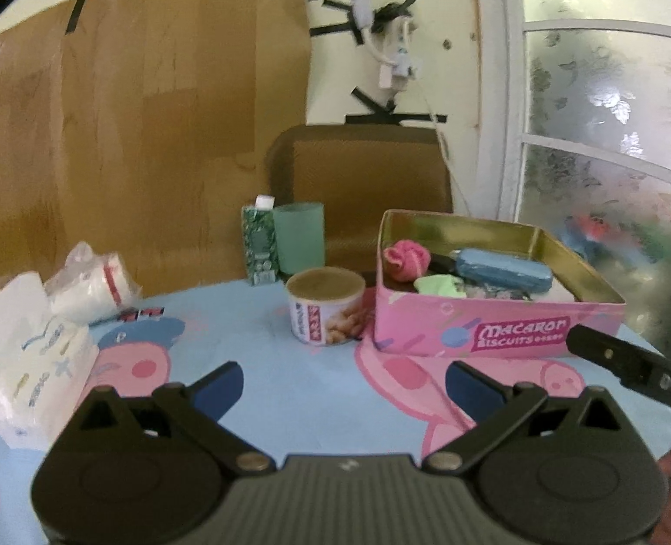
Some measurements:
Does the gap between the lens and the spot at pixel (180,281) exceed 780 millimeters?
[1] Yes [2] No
[2]
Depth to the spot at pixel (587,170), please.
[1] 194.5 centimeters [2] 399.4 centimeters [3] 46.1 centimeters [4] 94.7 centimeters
[3]
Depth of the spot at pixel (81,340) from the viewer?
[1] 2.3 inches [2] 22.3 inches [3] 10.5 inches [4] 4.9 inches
[3]
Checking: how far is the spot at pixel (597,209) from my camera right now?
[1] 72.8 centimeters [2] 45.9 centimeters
[2]
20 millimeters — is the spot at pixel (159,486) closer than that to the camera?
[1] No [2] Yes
[1]
